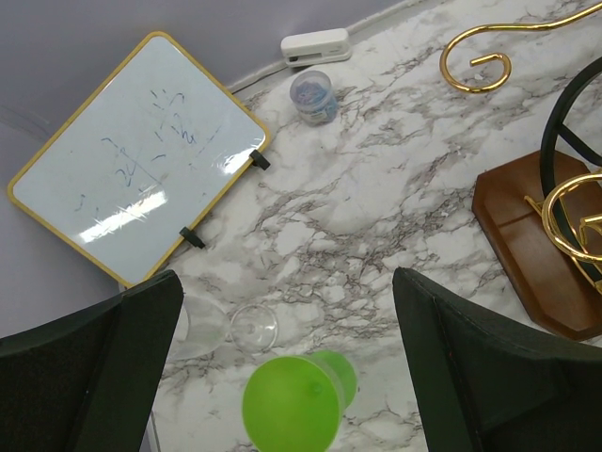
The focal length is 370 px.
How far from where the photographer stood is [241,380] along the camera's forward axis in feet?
1.562

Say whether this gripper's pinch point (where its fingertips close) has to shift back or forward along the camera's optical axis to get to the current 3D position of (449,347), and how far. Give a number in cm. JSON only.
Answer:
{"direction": "back", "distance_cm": 5.3}

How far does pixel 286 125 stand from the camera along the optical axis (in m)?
0.561

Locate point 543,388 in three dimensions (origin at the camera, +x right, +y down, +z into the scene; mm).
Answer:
(38, 25, 59)

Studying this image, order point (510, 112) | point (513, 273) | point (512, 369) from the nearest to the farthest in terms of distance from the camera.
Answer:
point (512, 369) < point (513, 273) < point (510, 112)

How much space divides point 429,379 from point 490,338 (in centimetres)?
4.0

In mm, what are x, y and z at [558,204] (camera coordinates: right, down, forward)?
(278, -29, 400)

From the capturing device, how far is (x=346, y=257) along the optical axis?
1.592 feet

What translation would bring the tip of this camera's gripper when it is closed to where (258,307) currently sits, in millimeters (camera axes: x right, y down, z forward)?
(-55, 84, 347)

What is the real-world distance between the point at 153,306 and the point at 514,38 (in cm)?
59.6

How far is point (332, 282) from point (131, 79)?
1.241ft

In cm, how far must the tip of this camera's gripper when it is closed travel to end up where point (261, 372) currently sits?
19.0

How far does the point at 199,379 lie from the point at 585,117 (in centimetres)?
60.0

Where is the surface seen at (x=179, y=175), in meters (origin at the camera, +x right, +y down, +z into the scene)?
(-0.174, -0.077, 0.511)

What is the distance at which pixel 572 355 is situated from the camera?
0.060 metres

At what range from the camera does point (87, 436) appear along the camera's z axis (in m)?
0.084

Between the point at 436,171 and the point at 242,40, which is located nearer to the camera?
the point at 436,171

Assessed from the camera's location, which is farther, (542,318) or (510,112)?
(510,112)

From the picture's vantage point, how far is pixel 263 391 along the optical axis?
0.306 meters

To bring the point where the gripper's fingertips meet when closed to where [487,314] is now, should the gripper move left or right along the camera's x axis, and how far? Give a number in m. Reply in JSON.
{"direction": "right", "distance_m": 0.055}

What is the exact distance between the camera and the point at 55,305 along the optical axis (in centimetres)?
46.9

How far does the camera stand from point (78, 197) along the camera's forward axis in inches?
19.22

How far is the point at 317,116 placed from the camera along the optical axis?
1.716 feet

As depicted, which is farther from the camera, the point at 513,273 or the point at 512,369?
the point at 513,273

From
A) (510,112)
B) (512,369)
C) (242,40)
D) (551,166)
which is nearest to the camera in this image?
(512,369)

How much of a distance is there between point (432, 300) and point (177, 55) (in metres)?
0.508

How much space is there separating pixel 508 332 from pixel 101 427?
0.099 meters
